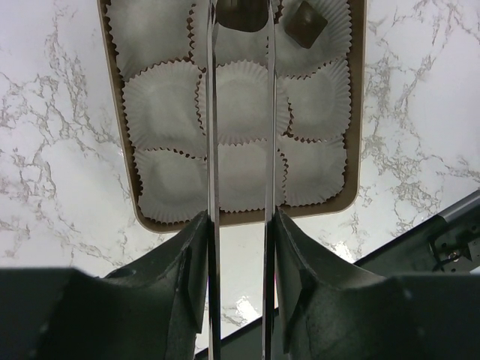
Input: Imagine wiping the image blank with a sideways stroke beginning at the right border. Does the square tan box @ x=339, y=202 vanish ahead of the centre point?
Output: yes
Input: If the photo were mistakenly rotated 180 degrees and then flipped top-to-bottom, which side of centre would the square tan box @ x=339, y=202 be on, right or left?
Output: left
